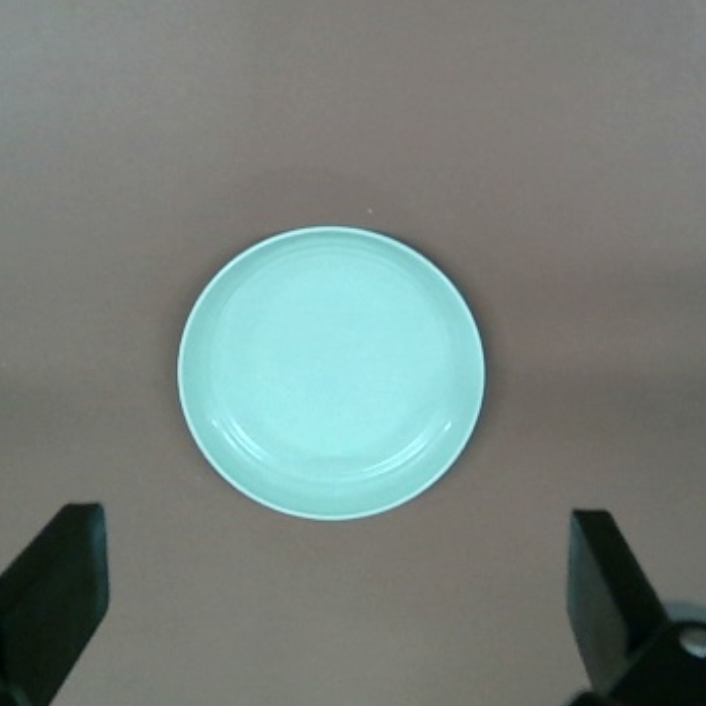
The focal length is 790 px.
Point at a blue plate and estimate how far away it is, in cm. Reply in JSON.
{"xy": [331, 354], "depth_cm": 53.2}
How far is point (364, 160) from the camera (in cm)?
51.6
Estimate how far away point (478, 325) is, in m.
0.534
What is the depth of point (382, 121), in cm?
51.3
